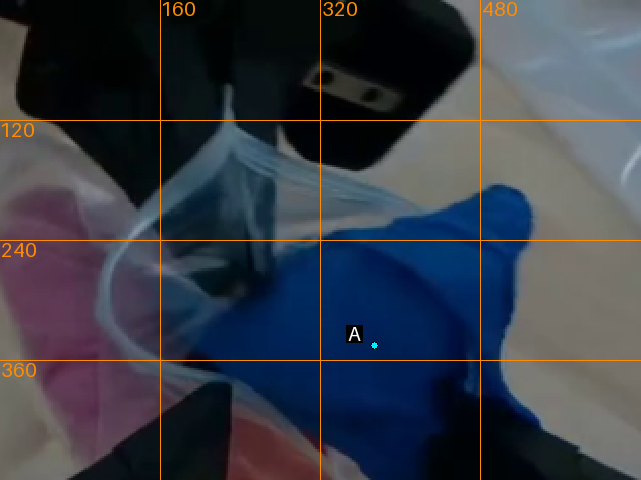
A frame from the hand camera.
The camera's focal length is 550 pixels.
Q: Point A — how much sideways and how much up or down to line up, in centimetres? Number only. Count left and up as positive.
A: (-0.7, 1.7)
